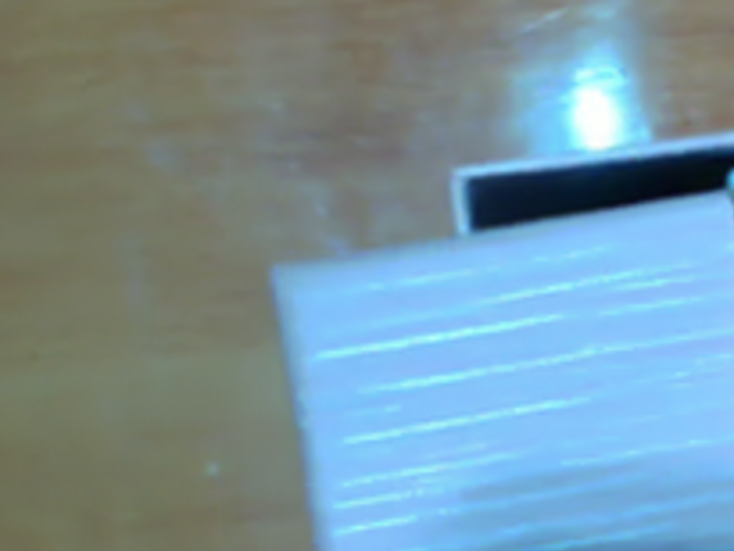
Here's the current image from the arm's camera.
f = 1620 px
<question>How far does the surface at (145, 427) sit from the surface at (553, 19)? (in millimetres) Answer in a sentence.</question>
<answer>The segment joining the surface at (553, 19) and the surface at (145, 427) has a length of 126 mm.</answer>
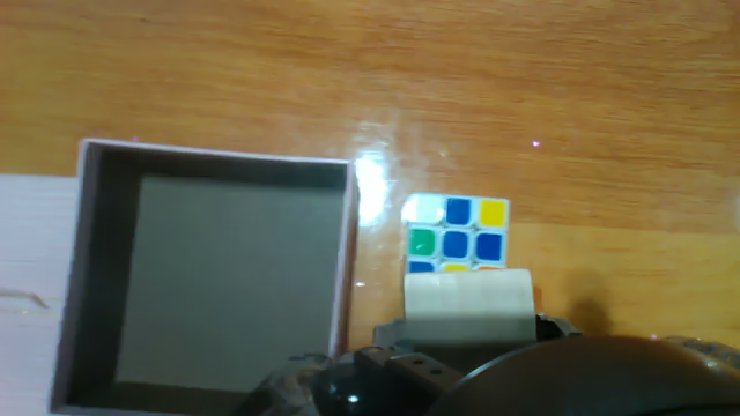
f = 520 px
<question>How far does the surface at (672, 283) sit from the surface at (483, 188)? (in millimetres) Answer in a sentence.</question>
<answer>The segment joining the surface at (483, 188) and the surface at (672, 283) has a length of 134 mm.</answer>
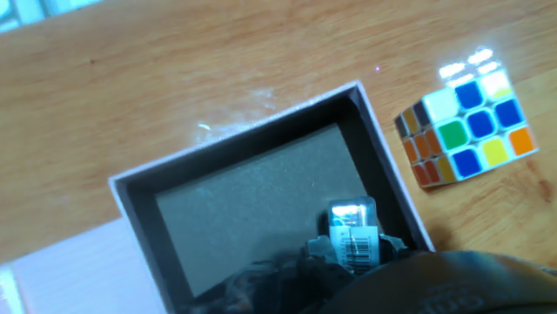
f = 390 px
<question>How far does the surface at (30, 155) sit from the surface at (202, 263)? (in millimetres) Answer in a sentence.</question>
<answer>The segment joining the surface at (202, 263) and the surface at (30, 155) has a length of 142 mm.</answer>
